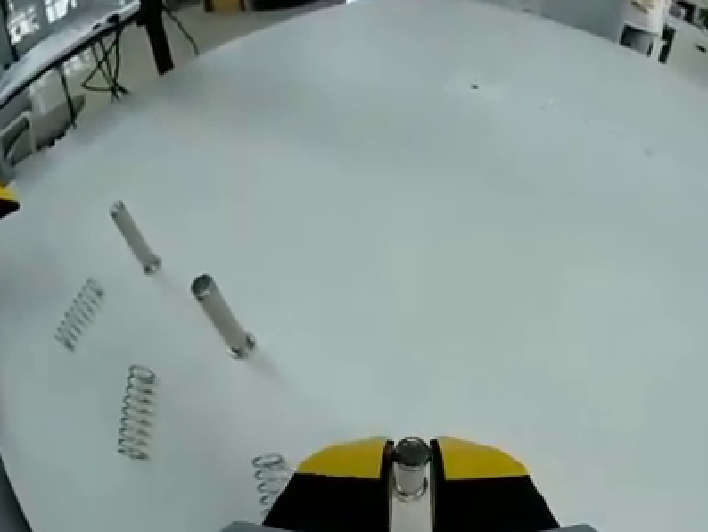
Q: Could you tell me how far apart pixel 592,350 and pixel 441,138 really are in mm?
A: About 227 mm, straight-line.
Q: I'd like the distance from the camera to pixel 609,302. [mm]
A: Somewhere near 201 mm.
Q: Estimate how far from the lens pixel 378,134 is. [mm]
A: That's 333 mm.
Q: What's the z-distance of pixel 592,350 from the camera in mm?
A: 182 mm.
